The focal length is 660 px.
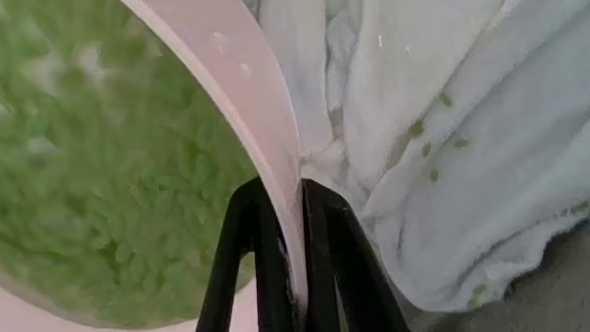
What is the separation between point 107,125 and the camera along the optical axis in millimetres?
169

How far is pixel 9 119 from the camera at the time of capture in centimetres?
17.2

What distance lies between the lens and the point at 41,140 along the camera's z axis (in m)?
0.173

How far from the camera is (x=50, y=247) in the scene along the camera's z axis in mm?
189

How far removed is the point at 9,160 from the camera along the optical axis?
178 mm

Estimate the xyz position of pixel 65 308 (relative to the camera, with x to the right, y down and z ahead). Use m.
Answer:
(-0.072, 0.045, 0.197)

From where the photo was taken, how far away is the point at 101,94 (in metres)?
0.165

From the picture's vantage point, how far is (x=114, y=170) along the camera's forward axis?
174 mm

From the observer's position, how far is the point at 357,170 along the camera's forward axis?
40.4 centimetres

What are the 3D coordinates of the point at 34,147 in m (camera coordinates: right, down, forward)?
(-0.072, -0.005, 0.175)

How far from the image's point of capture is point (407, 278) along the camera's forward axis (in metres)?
0.409

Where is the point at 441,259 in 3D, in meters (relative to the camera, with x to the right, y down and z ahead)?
(0.086, 0.056, 0.396)
